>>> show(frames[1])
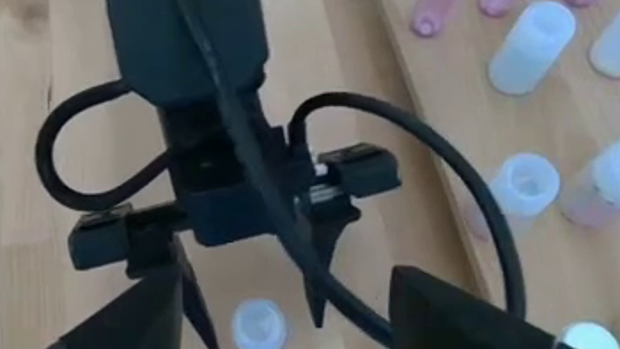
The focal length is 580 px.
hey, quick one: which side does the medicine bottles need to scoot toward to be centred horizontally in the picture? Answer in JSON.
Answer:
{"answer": "left"}
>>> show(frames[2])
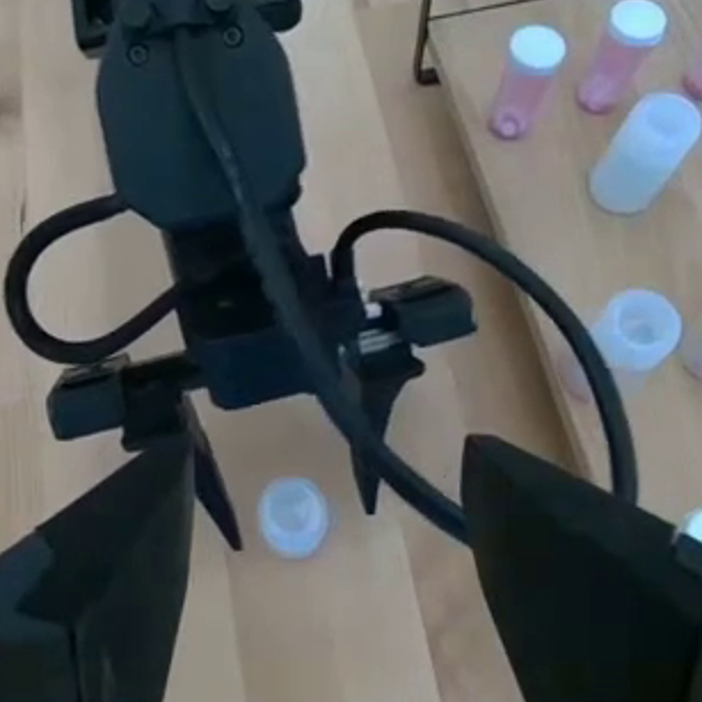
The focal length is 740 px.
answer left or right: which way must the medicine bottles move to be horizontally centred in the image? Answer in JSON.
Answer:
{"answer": "left"}
